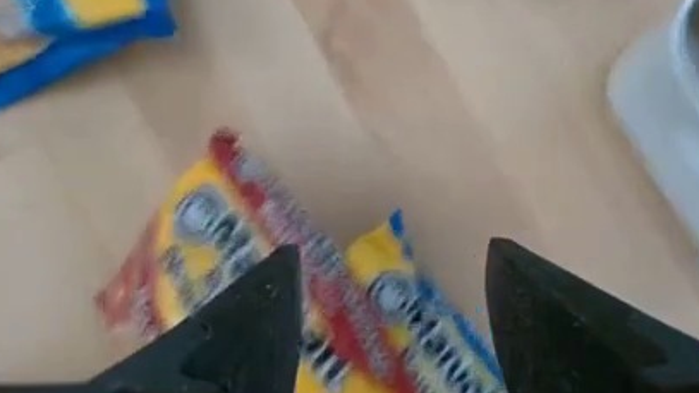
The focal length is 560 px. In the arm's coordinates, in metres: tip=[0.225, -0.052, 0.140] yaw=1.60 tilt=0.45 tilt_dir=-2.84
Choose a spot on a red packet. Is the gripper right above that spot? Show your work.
Red packet: pixel (225, 259)
Going straight down, the gripper lands at: (404, 249)
Error right in the image ~ -0.065 m
Error up in the image ~ -0.003 m
Image right, in the arm's axes = (cos(yaw), sin(yaw)) = (cos(1.60), sin(1.60)) = (-0.029, 1.000)
Image up, in the arm's axes = (-sin(yaw), cos(yaw)) = (-1.000, -0.029)
Move = error right * image right + error up * image up = -0.065 * (-0.029, 1.000) + (-0.003) * (-1.000, -0.029) = (0.005, -0.065) m
Goal = tip + move = (0.225, -0.052) + (0.005, -0.065) = (0.230, -0.117) m
Distance to move = sqrt(0.005**2 + (-0.065)**2) = 0.065 m
Lined up (within 0.02 m)? 0.065 >= 0.02, so no
